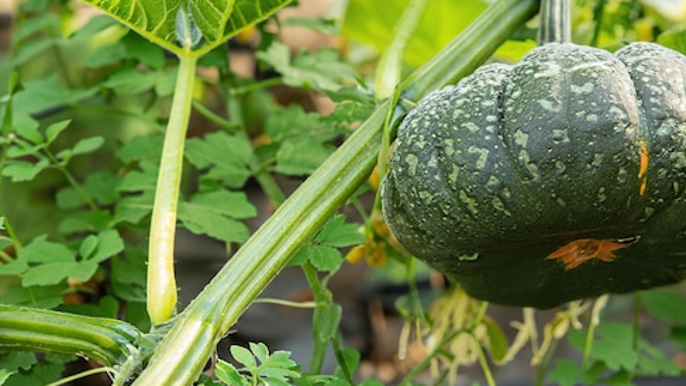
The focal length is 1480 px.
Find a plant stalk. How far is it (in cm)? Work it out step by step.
Location: (169, 199)
Endpoints: (155, 323), (186, 55)
Size in pixels = √((186 − 155)² + (323 − 55)²) = 270 px
Actual size ≈ 12.2 cm
Distance from the camera = focal length × actual size ÷ size in pixels = 1480 × 12.2 ÷ 270 = 66.9 cm
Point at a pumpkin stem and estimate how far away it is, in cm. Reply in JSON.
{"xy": [555, 2], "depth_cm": 76.1}
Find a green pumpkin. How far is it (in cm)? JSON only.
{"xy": [578, 175], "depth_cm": 64.1}
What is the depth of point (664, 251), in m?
0.700
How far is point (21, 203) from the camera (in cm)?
91.8
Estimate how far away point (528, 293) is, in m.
0.744
